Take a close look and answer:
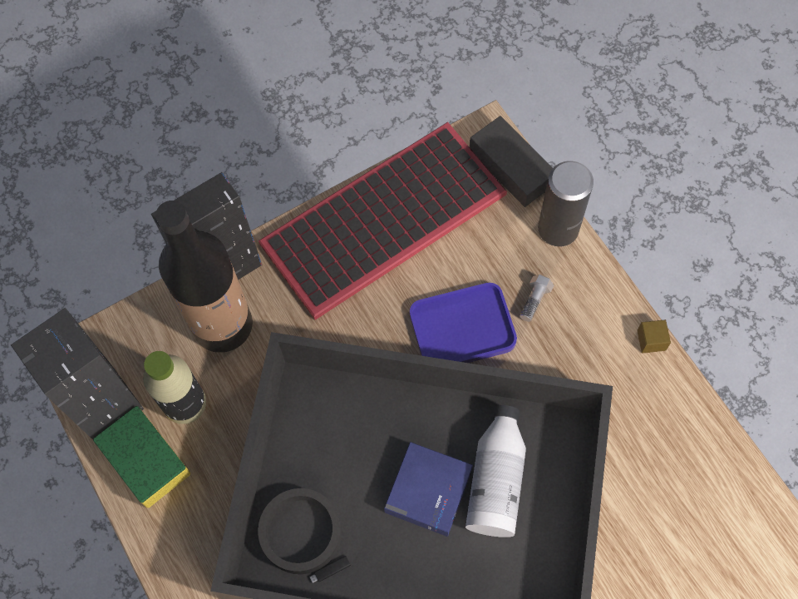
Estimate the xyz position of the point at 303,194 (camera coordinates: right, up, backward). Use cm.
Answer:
(-20.9, 23.1, -237.4)

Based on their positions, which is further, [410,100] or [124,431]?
[410,100]

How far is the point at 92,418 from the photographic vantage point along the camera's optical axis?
1.235 metres

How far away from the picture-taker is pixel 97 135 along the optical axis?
244.3 centimetres

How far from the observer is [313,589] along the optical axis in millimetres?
1221

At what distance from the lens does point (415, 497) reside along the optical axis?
1.231 metres

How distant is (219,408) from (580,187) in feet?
1.661

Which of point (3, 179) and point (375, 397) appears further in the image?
point (3, 179)

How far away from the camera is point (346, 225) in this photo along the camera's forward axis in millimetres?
1385

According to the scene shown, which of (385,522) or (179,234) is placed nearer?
(179,234)

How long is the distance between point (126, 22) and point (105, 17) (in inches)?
2.07

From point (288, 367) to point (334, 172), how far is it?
3.707 ft

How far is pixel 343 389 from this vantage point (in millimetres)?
1311

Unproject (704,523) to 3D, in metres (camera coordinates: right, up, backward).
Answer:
(0.352, -0.258, -1.243)

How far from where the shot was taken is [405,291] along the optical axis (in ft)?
4.470

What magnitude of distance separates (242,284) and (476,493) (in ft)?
1.328

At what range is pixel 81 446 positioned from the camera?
50.92 inches
